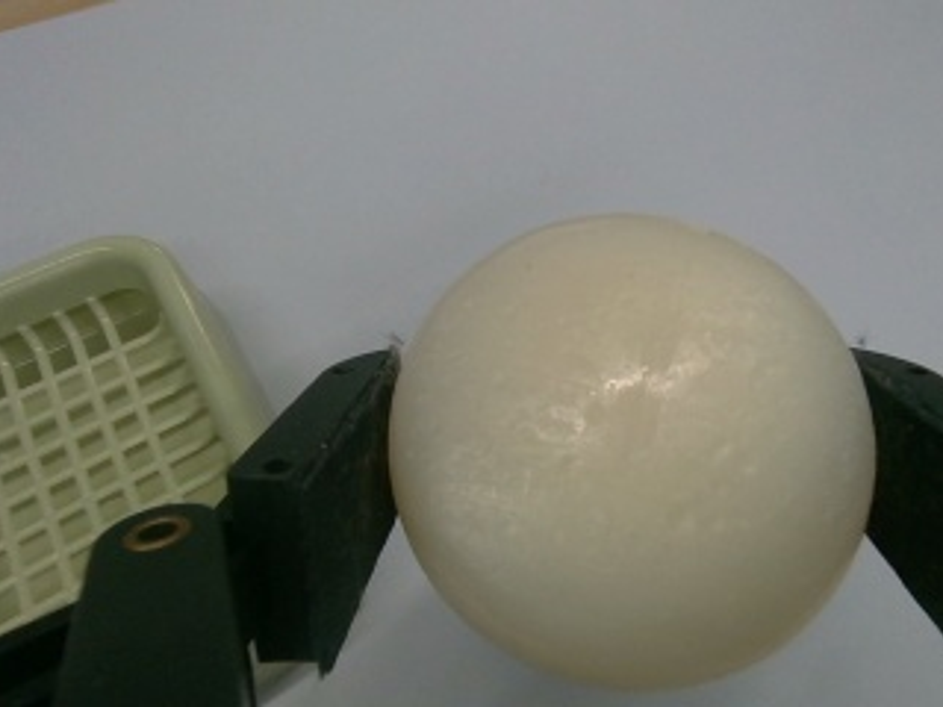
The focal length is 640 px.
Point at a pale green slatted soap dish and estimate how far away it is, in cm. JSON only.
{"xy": [98, 410], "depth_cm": 16.8}
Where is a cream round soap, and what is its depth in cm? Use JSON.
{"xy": [632, 419], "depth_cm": 7.3}
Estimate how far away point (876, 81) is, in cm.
27.3
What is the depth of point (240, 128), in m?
0.25
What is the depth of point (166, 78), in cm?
26.0
